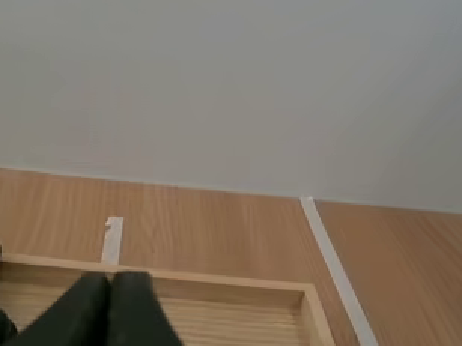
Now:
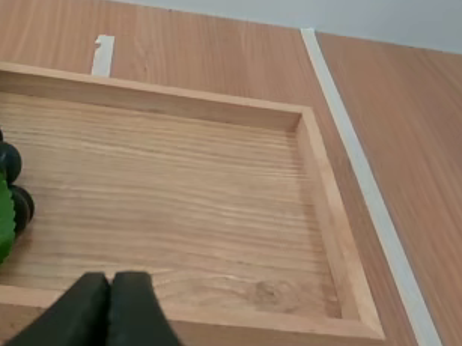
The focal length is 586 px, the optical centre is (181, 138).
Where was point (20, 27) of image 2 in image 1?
[34, 213]
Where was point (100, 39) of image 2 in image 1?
[109, 221]
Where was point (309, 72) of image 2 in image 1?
[310, 243]
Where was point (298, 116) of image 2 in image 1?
[301, 294]
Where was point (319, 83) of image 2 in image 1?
[321, 254]
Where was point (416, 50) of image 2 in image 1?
[413, 212]
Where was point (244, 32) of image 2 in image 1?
[246, 205]
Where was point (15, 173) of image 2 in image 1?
out of view
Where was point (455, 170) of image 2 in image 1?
out of view
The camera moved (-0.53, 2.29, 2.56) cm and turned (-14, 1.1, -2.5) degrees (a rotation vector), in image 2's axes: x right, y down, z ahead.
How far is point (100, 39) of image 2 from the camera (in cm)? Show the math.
Same point in image 1: (109, 221)
Lens distortion: small
Without the rotation = (109, 221) rotated by (14, -1.1, 2.5) degrees = (97, 74)
Shift in y = 74 - 39 = 35 px
Pixels from centre = 74 - 138 = -64 px
Depth = (focal length · move down - pixels from centre · move ahead) / shift = (586 · 2.29 - (-64) · 2.56) / 35 = (1341.94 - (-163.84)) / 35 = 1505.78 / 35 = 43.0 cm
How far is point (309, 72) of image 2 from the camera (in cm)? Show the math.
Same point in image 1: (310, 243)
Lens distortion: small
Without the rotation = (310, 243) rotated by (14, -1.1, 2.5) degrees = (295, 104)
Shift in y = 104 - 72 = 32 px
Pixels from centre = 104 - 138 = -34 px
Depth = (focal length · move down - pixels from centre · move ahead) / shift = (586 · 2.29 - (-34) · 2.56) / 32 = (1341.94 - (-87.04)) / 32 = 1428.98 / 32 = 44.7 cm
